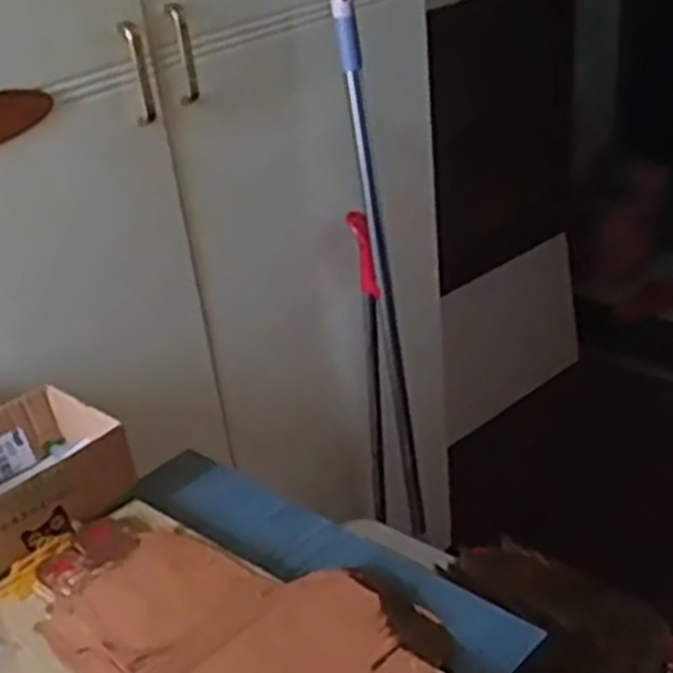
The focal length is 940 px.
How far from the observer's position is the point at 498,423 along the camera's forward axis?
246.8 cm

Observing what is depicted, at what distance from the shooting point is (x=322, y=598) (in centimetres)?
69.6

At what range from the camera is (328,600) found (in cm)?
69.4

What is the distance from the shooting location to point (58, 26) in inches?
37.99

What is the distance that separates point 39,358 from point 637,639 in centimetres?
70.6

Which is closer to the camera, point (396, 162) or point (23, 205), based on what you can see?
point (23, 205)

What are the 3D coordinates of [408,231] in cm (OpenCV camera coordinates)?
(12.2, -17.7, 163.0)

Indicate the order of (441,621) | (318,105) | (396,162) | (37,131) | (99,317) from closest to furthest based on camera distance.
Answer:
(441,621), (37,131), (99,317), (318,105), (396,162)

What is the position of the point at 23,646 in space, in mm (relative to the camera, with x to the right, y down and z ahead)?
(-229, 226, 671)

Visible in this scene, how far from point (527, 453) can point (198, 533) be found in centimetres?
180.6

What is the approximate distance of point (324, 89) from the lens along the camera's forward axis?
122.1 centimetres

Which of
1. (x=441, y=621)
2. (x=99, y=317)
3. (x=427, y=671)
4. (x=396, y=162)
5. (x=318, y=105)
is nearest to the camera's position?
(x=427, y=671)

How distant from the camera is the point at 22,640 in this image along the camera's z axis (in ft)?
2.221

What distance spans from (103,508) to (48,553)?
2.52 inches

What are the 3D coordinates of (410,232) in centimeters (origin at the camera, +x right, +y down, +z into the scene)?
(12.7, -17.5, 163.3)

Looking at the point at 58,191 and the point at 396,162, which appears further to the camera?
the point at 396,162

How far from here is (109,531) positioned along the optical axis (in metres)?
0.766

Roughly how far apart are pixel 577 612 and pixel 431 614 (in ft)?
1.232

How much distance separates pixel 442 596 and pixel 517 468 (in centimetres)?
179.1

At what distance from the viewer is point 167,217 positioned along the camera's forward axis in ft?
3.650

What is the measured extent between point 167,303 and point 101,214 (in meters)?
0.138

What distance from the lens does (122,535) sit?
761mm

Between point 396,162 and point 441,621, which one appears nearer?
point 441,621
